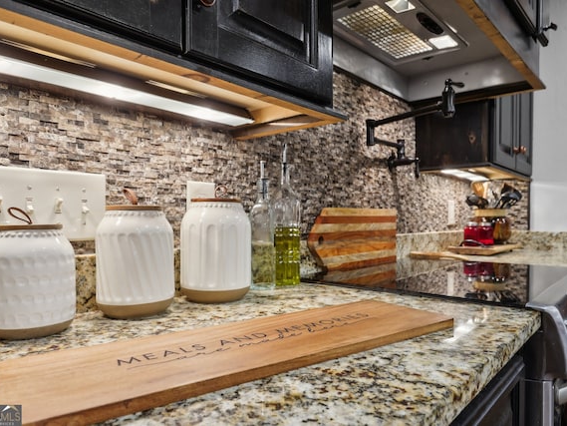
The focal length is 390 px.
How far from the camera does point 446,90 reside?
152cm

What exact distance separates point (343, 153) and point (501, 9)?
67 centimetres

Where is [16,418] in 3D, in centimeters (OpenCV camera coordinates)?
(-23, 18, 34)

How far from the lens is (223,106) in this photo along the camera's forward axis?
924 millimetres

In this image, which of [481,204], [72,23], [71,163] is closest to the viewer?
[72,23]

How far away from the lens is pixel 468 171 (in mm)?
2314

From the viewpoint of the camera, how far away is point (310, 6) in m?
0.81

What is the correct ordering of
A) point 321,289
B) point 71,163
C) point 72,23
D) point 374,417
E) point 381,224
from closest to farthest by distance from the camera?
1. point 374,417
2. point 72,23
3. point 71,163
4. point 321,289
5. point 381,224

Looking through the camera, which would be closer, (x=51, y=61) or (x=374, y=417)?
(x=374, y=417)

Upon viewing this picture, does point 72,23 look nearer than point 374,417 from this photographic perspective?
No

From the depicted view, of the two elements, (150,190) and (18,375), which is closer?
(18,375)

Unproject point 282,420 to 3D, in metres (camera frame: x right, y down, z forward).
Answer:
(0.00, 0.19, 0.36)

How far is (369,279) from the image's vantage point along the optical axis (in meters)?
1.16

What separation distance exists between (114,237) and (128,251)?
0.03 metres

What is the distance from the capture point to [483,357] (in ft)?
1.70

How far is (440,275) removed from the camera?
1.28m

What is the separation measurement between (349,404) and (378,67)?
1544 millimetres

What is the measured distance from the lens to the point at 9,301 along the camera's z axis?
1.82 feet

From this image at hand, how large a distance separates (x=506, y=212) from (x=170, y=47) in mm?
2662

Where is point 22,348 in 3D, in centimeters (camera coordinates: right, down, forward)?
(-37, 19, 54)

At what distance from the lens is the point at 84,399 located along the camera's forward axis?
368 millimetres

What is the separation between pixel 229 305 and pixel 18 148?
1.63 feet

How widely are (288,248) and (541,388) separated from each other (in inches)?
23.9
